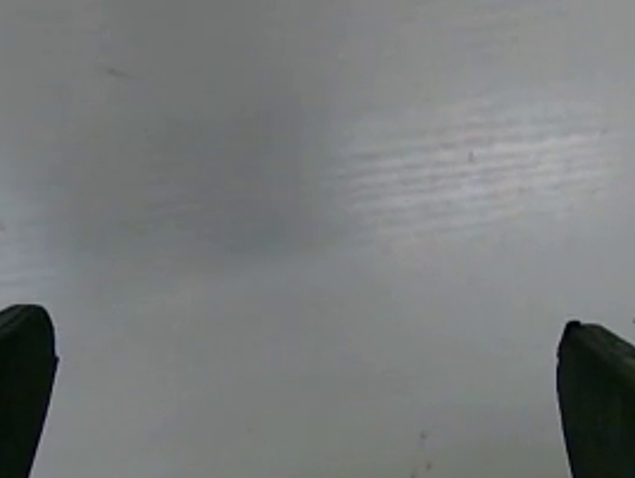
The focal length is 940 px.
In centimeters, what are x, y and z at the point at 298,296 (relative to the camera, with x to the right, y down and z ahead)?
(-0.6, 1.9, 31.6)

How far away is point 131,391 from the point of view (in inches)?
12.16

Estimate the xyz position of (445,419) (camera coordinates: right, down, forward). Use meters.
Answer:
(0.050, 0.070, 0.362)

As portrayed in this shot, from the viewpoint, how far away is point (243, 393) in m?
0.324

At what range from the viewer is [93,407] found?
306 mm

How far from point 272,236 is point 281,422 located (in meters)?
0.073

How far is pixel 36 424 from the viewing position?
0.148 m

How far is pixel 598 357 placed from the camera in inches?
4.96

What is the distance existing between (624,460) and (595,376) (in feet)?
0.047

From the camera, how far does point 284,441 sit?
1.111 feet

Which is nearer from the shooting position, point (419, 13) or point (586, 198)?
point (419, 13)

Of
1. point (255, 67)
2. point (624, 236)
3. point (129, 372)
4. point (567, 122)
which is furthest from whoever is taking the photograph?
point (624, 236)

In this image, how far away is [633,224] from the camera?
355mm

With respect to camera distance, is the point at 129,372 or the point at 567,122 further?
the point at 567,122

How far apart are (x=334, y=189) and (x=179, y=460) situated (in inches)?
4.30

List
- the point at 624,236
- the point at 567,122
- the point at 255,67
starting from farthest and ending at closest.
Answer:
the point at 624,236, the point at 567,122, the point at 255,67

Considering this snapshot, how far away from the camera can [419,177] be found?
314 mm

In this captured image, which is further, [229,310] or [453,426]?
[453,426]

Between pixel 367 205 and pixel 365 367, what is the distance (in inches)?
2.48

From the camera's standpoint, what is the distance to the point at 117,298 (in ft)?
0.964

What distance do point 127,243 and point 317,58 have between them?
0.267 ft

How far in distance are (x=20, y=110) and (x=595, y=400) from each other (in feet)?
0.625

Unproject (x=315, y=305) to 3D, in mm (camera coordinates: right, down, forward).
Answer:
(-1, 23, 320)
